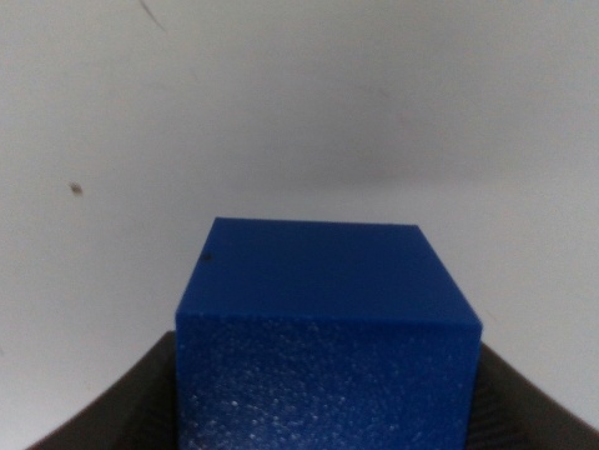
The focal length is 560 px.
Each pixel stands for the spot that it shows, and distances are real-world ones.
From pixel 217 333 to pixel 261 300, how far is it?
0.010m

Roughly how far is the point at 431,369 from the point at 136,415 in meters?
0.052

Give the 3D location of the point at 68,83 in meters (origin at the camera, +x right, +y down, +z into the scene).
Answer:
(-0.077, -0.047, 0.186)

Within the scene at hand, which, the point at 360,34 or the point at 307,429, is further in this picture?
the point at 360,34

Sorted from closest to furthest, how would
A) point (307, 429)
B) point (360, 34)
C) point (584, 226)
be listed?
point (307, 429) < point (360, 34) < point (584, 226)

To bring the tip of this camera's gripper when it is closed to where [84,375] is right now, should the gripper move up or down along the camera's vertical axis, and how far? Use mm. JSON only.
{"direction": "down", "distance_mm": 27}

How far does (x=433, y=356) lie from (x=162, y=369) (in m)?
0.048

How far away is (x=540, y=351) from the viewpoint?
0.222m

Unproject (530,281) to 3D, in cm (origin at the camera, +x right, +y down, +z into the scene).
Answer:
(8.6, 2.1, 21.3)

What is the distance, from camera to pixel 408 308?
0.106 m

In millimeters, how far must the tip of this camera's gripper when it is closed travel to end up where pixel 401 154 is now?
102

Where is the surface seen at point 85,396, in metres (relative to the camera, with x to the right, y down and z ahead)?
(-0.084, 0.067, 0.221)

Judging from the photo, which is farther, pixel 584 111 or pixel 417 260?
pixel 584 111

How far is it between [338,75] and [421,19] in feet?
0.103

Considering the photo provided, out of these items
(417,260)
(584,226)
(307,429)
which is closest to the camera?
(307,429)

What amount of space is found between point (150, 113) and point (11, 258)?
2.93 inches

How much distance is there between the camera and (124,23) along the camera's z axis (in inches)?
7.14

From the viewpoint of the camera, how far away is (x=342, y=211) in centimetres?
20.3

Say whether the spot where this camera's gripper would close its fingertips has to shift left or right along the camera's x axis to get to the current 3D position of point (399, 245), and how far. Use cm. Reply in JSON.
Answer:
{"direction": "right", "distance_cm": 2.1}

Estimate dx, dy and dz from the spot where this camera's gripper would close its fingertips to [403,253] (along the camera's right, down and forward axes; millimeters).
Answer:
(21, -25, 17)

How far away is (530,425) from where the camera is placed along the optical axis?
8.3 cm

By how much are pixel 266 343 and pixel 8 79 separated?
0.466 ft

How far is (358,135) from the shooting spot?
0.640 feet

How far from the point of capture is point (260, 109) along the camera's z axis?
7.52 inches

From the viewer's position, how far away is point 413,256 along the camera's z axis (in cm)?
13.3

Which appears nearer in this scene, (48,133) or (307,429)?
(307,429)

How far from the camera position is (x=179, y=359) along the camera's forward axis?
98 millimetres
